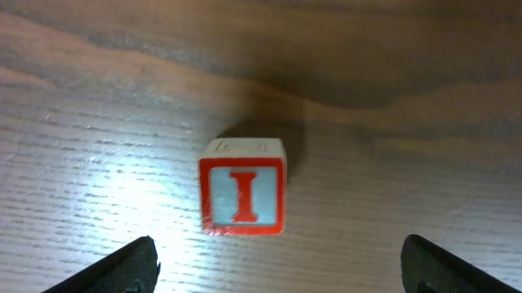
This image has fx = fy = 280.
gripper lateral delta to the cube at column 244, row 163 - Left 1.0 cm.
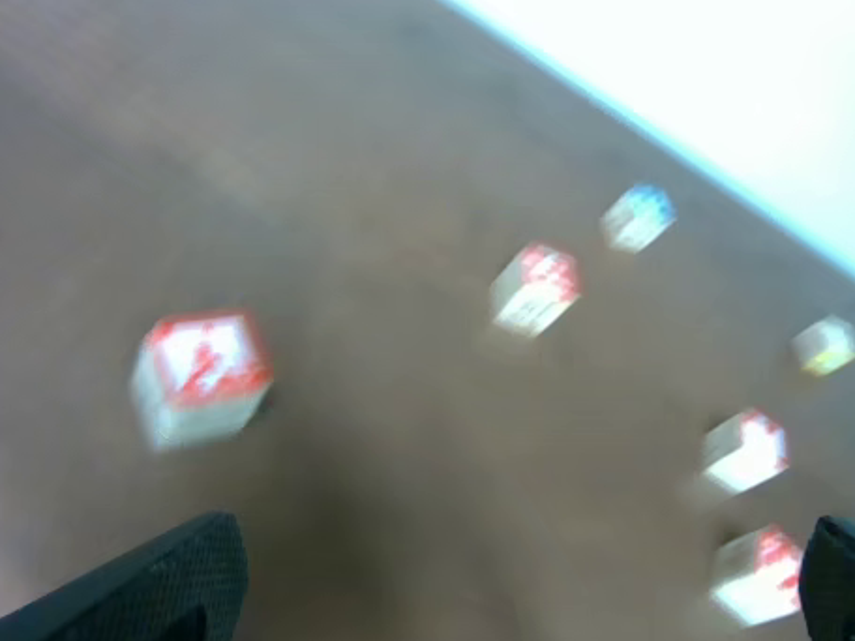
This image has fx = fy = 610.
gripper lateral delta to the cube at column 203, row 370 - Left 10.1 cm.
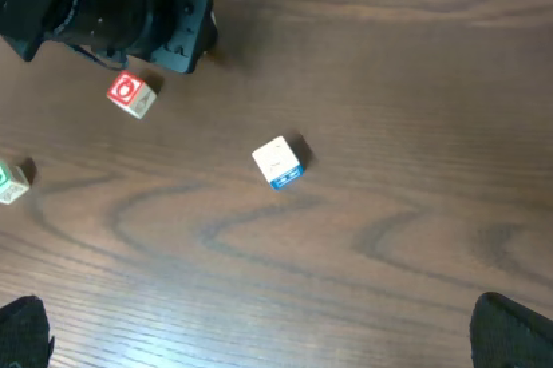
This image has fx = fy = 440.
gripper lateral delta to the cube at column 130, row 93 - Left 12.0 cm.
